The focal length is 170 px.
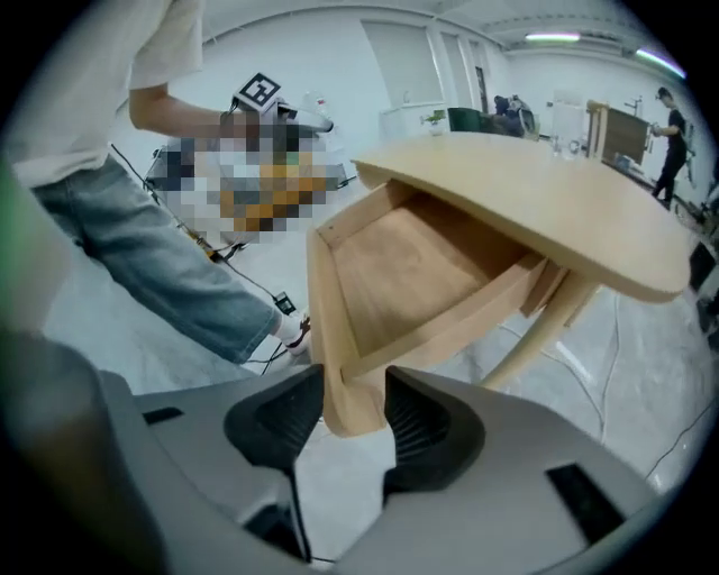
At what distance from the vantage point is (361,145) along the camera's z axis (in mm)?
2150

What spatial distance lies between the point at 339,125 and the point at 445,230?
7.864ft

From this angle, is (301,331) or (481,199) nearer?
(481,199)

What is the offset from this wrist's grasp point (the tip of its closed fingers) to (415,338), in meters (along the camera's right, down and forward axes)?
(0.053, -0.007, 0.022)

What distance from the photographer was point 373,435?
0.364 metres

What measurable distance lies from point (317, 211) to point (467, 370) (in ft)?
5.666

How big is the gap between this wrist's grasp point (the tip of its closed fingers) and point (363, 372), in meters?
0.038

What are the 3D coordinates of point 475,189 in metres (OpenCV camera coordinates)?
(0.119, -0.094, 0.137)

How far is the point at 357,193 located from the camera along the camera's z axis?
5.353 feet

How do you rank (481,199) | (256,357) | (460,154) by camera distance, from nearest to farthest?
(481,199) → (460,154) → (256,357)

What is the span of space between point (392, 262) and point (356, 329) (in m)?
0.127

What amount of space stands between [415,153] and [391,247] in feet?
0.782

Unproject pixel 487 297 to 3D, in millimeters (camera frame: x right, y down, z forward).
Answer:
(103, 12, 115)

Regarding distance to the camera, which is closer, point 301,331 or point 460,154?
point 460,154

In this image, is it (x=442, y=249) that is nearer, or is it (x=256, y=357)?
(x=442, y=249)

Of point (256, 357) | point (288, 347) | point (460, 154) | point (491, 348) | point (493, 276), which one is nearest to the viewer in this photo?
point (493, 276)

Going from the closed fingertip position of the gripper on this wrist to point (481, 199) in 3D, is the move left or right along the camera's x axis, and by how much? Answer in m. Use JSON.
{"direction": "right", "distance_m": 0.119}

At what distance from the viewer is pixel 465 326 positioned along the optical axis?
0.121 m

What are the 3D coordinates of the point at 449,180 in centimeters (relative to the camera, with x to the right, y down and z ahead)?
(11.0, -12.1, 16.8)

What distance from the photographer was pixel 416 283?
0.769 feet

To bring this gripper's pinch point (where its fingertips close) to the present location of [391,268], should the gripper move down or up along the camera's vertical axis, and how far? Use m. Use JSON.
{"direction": "up", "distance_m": 0.075}

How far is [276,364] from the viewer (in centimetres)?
58.5

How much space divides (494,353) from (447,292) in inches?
15.08

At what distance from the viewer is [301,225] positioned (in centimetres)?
150.8

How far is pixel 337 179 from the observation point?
196.0 cm

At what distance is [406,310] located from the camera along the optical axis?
21.7 centimetres

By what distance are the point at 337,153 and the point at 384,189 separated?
7.040 feet
